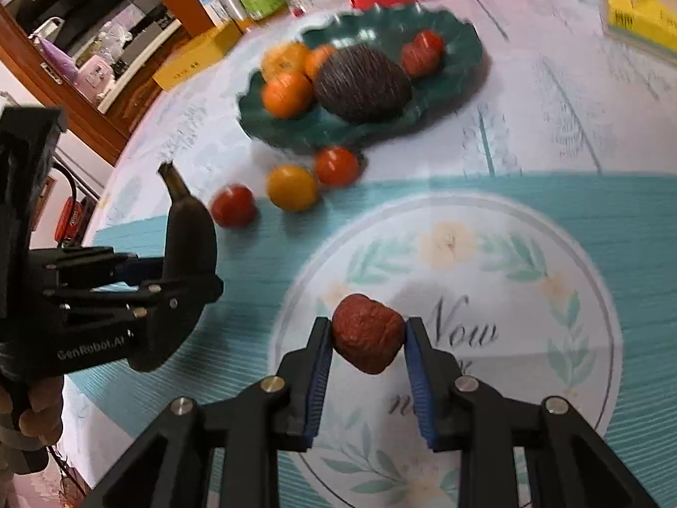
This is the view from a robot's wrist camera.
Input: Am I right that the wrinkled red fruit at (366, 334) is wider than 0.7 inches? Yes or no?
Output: Yes
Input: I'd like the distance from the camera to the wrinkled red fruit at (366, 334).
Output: I'd estimate 10.5 centimeters.
